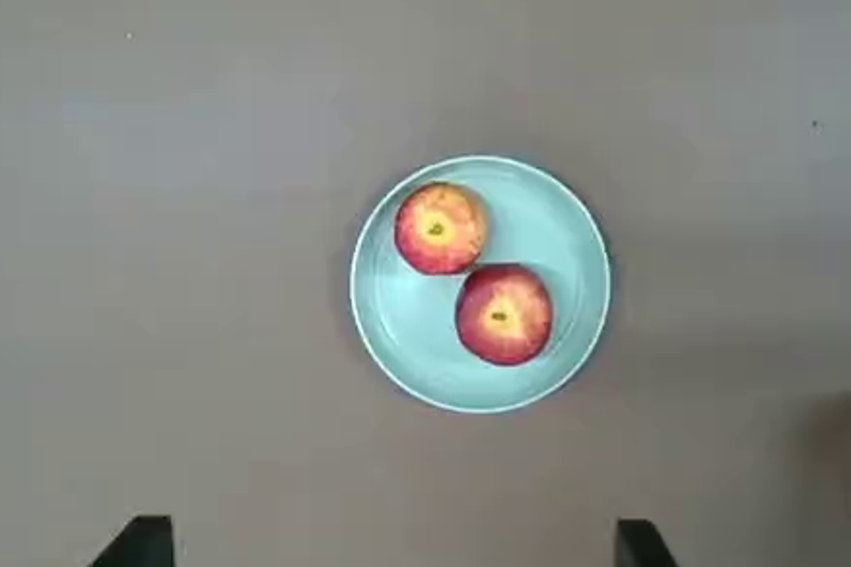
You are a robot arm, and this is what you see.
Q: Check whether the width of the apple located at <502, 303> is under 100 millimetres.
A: yes
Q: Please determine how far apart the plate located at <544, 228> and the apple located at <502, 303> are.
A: roughly 86 millimetres
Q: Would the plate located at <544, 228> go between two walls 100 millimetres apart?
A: no
